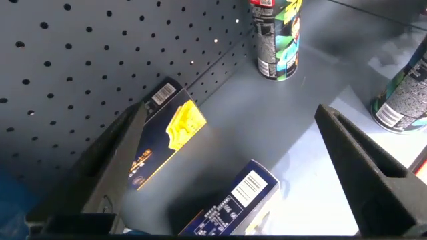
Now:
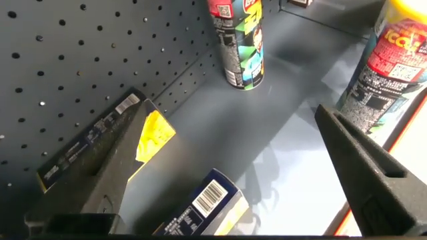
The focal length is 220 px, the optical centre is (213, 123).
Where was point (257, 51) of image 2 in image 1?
[293, 40]
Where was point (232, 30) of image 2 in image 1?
[271, 19]
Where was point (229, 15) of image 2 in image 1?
[270, 4]
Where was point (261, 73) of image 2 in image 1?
[295, 63]
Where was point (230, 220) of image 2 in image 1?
[265, 210]
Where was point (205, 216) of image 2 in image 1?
[245, 205]
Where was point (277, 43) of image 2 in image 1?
[312, 31]
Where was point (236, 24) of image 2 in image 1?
[276, 13]
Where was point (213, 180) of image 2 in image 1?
[252, 171]
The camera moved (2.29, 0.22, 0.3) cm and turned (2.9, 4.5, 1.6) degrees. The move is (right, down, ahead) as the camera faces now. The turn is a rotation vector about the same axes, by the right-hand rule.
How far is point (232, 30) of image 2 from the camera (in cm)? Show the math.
Same point in image 1: (271, 19)
Lens distortion: small
Corrected for the turn = (271, 19) rotated by (-2.9, -4.5, -1.6) degrees = (249, 33)
Disparity in x = 249 - 232 = 17 px
Pixels from centre = 249 - 213 = 36 px
Depth = (focal length · move right - pixels from centre · move ahead) / disparity = (220 · 2.29 - 36 · 0.3) / 17 = (503.8 - 10.8) / 17 = 493 / 17 = 29.0 cm
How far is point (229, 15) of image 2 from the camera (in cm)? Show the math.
Same point in image 1: (270, 4)
Lens distortion: small
Corrected for the turn = (270, 4) rotated by (-2.9, -4.5, -1.6) degrees = (248, 19)
Disparity in x = 248 - 229 = 19 px
Pixels from centre = 248 - 213 = 35 px
Depth = (focal length · move right - pixels from centre · move ahead) / disparity = (220 · 2.29 - 35 · 0.3) / 19 = (503.8 - 10.5) / 19 = 493.3 / 19 = 26.0 cm
